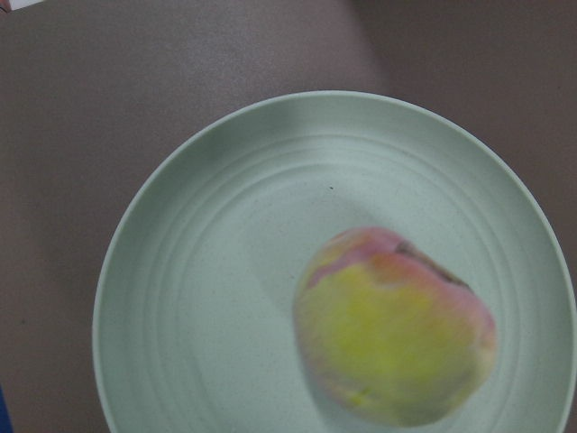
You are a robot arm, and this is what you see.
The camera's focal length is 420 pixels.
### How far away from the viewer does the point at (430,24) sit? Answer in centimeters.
25.2 cm

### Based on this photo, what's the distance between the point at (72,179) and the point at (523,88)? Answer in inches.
10.5 in

